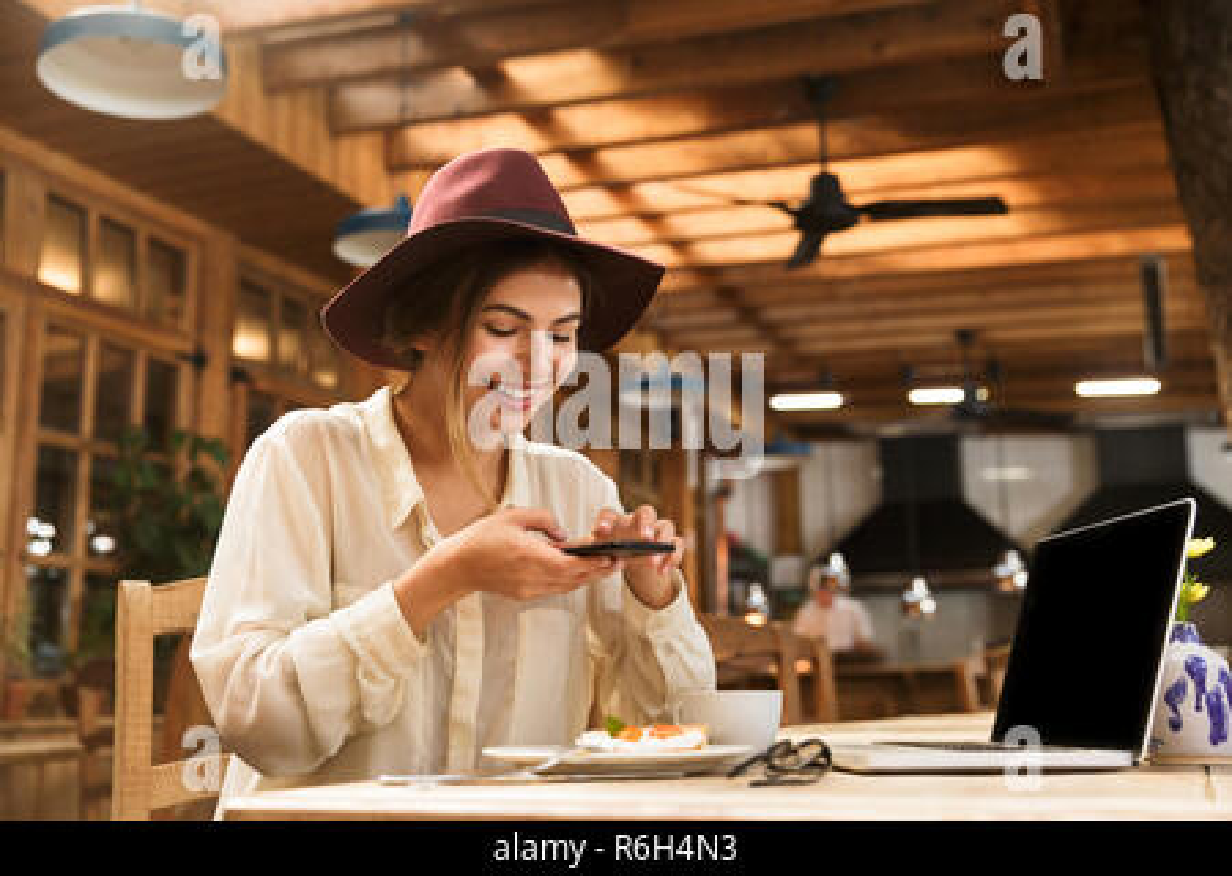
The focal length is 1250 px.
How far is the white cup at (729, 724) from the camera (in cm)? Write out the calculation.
Edge pixels: (676, 719), (782, 719)
Actual size ≈ 9.4 cm
Size in pixels = 782 - 676 = 106 px
Distance from the camera = focal length · actual size / size in pixels = 1250 · 9.4 / 106 = 110.8 cm
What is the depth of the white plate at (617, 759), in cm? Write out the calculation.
Edge pixels: (482, 758), (749, 756)
Actual size ≈ 20.5 cm
Size in pixels = √((749 - 482)² + (758 - 756)²) = 267 px
Distance from the camera = focal length · actual size / size in pixels = 1250 · 20.5 / 267 = 96.0 cm
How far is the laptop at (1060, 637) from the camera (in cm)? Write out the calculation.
Edge pixels: (831, 747), (1150, 744)
Actual size ≈ 30.2 cm
Size in pixels = √((1150 - 831)² + (747 - 744)²) = 319 px
Distance from the camera = focal length · actual size / size in pixels = 1250 · 30.2 / 319 = 118.3 cm
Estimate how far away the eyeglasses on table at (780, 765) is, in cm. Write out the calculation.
Edge pixels: (730, 770), (833, 766)
Actual size ≈ 7.6 cm
Size in pixels = √((833 - 730)² + (770 - 766)²) = 103 px
Distance from the camera = focal length · actual size / size in pixels = 1250 · 7.6 / 103 = 92.2 cm
